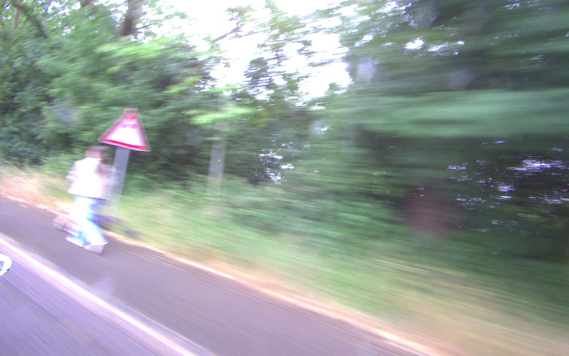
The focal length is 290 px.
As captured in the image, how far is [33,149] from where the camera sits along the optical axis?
1222 cm

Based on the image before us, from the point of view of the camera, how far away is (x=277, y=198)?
6061 mm

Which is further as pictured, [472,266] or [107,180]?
[107,180]

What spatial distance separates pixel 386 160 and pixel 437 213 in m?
1.19

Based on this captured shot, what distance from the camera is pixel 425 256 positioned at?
4.44 m

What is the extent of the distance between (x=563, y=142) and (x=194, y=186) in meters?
7.70

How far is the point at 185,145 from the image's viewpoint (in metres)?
8.88

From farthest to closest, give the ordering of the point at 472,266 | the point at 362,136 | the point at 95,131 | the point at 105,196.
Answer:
the point at 95,131 → the point at 362,136 → the point at 105,196 → the point at 472,266

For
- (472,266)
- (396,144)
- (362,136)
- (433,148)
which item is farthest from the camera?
(362,136)

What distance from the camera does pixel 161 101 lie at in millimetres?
8598

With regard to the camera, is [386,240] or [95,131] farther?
[95,131]

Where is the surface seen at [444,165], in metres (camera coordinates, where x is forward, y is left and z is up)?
(3.17, -1.72, 0.21)

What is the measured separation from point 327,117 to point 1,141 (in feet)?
52.4

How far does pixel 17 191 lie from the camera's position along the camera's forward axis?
8052 mm

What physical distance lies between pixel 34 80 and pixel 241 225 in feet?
35.4

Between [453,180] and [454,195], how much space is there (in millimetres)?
538

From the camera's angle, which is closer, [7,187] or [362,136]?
[362,136]

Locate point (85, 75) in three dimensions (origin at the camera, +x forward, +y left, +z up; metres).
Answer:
(8.38, 5.73, 3.04)

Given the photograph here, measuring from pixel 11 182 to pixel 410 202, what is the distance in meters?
10.7

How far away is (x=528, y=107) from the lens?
7.81 feet

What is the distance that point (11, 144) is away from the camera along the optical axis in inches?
530

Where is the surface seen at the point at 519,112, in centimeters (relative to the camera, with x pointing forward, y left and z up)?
(221, -176, 53)

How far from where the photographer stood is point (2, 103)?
37.0ft
